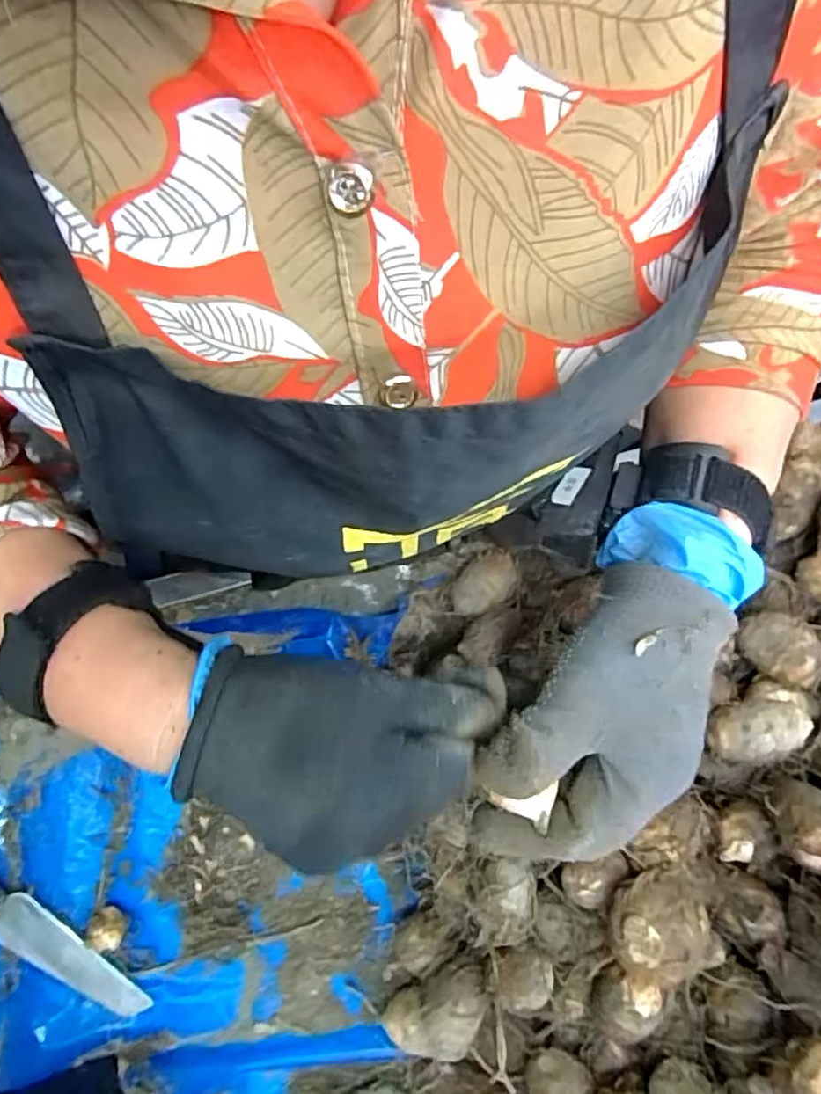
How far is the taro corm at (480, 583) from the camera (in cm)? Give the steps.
Edges: (451, 602), (516, 563)
Real size across the view ≈ 5.1 cm
Apparent size = √((516 - 451)² + (602 - 563)²) = 76 px
Focal length ≈ 630 px
Depth = focal length · real size / apparent size = 630 · 5.1 / 76 = 42.3 cm
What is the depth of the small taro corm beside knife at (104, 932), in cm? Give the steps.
Edges: (106, 905), (106, 954)
Real size across the view ≈ 3.1 cm
Apparent size = 954 - 905 = 49 px
Depth = focal length · real size / apparent size = 630 · 3.1 / 49 = 39.9 cm
